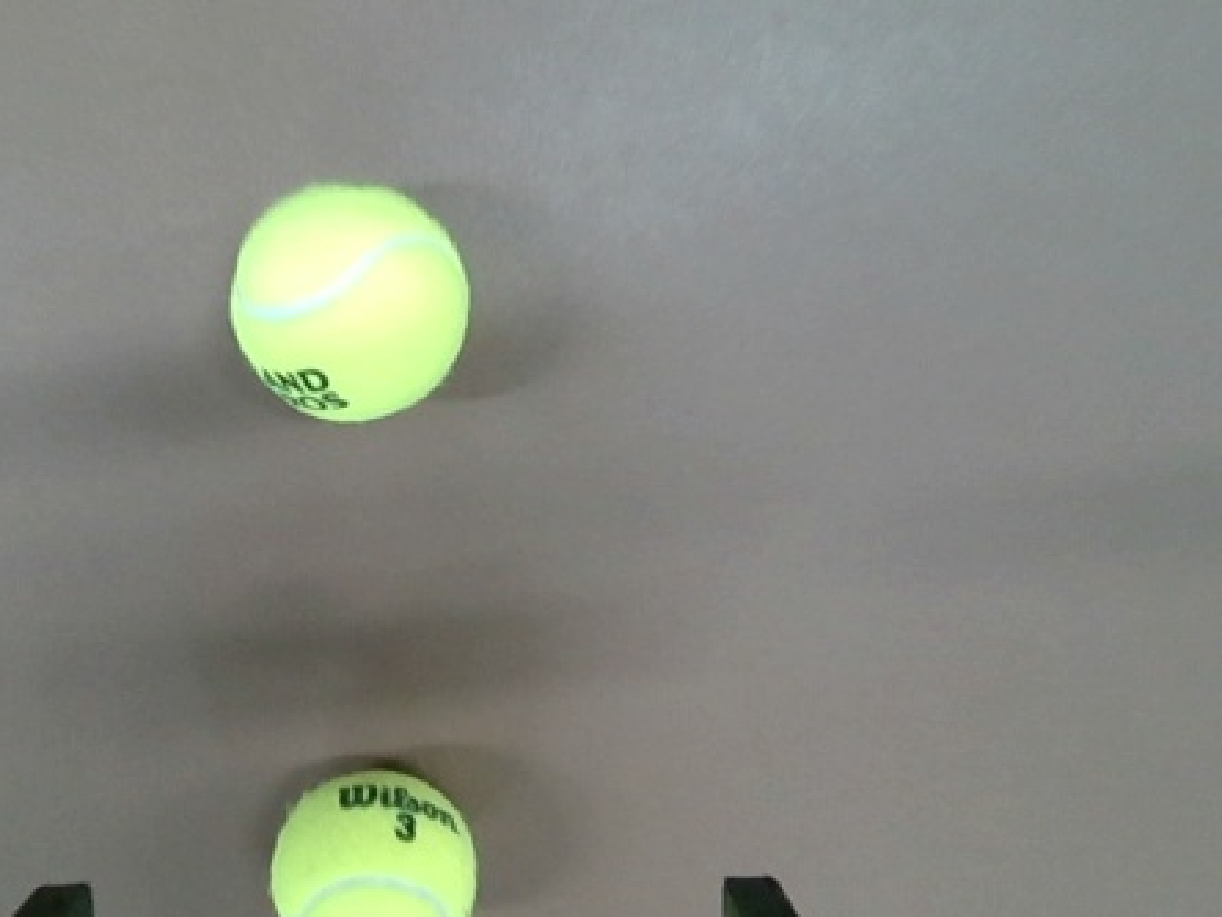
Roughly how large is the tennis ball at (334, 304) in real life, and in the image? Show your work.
Actual size ≈ 6.4 cm
Edges: (232, 304), (469, 304)
Size in the image = 469 − 232 = 237 px
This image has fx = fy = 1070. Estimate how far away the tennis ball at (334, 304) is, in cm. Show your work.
Distance = focal length × actual size / size in the image = 1070 × 6.4 / 237 = 28.9 cm
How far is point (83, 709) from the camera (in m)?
0.377
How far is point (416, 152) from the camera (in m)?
0.321
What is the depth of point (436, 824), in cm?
35.1
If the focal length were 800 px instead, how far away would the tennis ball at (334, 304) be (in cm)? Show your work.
Distance = focal length × actual size / size in the image = 800 × 6.4 / 237 = 21.6 cm
